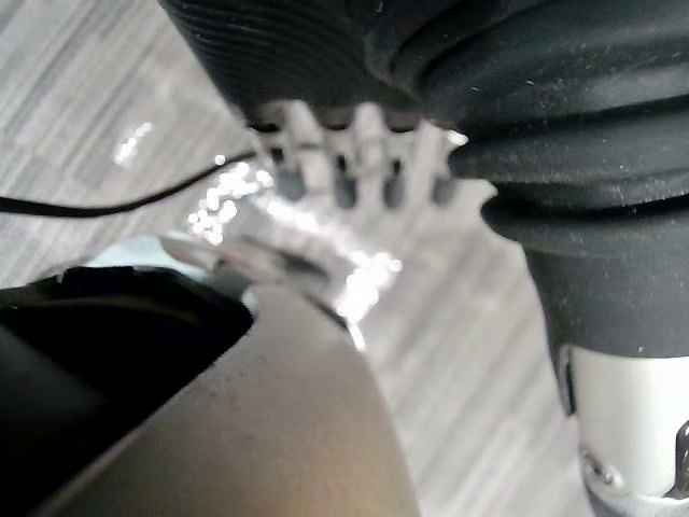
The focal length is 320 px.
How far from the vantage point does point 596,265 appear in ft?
0.204

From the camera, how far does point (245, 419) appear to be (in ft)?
0.248

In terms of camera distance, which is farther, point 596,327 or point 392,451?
point 392,451

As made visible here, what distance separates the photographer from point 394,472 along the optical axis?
0.401ft

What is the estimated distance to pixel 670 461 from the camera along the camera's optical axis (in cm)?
7.6

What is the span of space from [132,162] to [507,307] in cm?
72.6

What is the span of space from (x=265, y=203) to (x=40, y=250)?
16.01 inches

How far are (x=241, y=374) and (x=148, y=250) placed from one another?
0.445 feet

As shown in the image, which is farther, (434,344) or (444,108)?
(434,344)

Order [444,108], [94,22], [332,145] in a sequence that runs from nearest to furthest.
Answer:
[444,108] < [332,145] < [94,22]

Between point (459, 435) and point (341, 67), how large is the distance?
0.699 meters

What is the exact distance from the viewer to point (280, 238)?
57.2 centimetres

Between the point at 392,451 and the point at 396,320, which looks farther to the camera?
the point at 396,320

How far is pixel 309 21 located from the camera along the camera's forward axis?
0.064 metres

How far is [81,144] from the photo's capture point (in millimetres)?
560

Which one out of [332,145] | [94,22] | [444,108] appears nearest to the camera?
[444,108]

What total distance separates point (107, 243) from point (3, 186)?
197mm

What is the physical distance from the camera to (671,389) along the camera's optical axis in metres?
0.065

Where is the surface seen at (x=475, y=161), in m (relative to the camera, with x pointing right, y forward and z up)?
(0.023, 0.062, 0.020)

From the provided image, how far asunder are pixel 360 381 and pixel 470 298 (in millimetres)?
521

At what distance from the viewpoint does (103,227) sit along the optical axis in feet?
1.880

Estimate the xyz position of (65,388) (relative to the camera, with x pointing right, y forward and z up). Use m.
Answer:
(-0.074, 0.084, -0.031)

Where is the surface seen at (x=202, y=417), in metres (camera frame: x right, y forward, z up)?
(-0.032, 0.069, -0.032)
